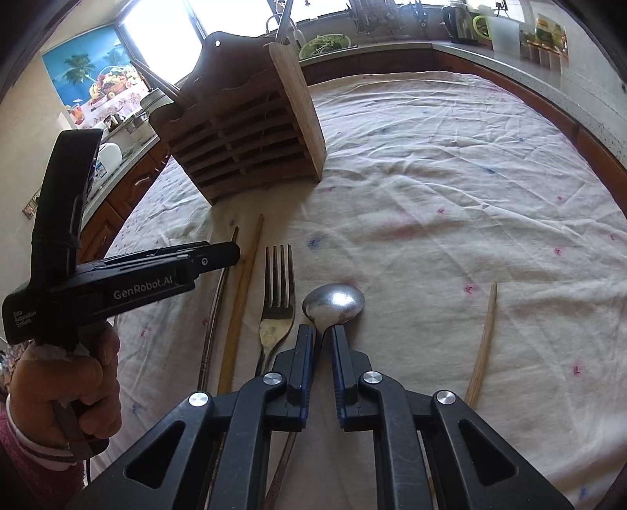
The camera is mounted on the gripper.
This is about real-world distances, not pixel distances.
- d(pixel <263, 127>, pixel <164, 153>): 50.0 inches
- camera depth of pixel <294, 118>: 6.6 inches
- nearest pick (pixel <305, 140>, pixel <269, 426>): pixel <269, 426>
